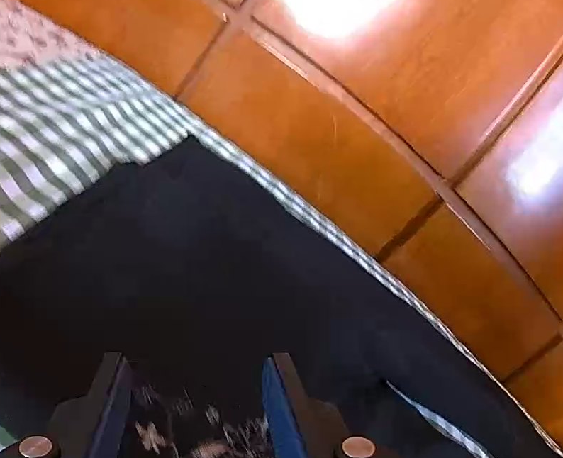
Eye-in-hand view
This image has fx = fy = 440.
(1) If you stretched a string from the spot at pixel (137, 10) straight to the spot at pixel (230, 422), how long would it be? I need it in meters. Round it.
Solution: 0.57
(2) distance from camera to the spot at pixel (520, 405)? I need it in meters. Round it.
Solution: 0.73
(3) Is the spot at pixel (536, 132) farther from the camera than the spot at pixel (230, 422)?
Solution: yes
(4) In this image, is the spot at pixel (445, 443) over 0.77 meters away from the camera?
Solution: no
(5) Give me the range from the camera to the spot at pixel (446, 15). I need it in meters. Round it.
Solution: 0.52
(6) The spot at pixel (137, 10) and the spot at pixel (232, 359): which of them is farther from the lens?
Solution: spot at pixel (137, 10)
